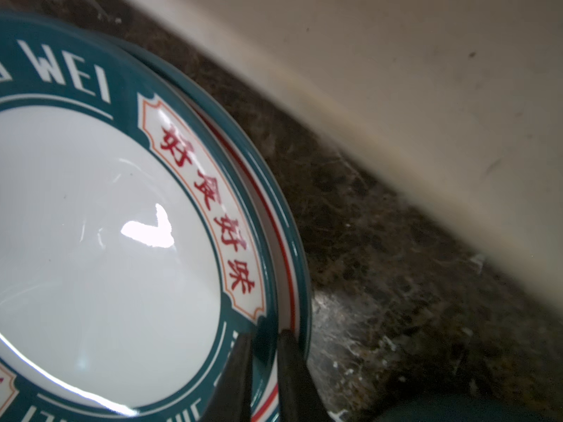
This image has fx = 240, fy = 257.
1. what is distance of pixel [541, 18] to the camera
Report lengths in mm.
Roughly 77 mm from the viewpoint.
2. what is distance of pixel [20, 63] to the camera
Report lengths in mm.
Roughly 76 mm from the viewpoint.
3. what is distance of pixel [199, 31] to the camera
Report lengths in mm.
Roughly 90 mm from the viewpoint.
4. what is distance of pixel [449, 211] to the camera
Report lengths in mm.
Roughly 95 mm from the viewpoint.
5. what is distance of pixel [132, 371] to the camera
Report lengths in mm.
Roughly 120 mm from the viewpoint.
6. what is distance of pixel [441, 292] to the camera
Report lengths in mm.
Roughly 105 mm from the viewpoint.
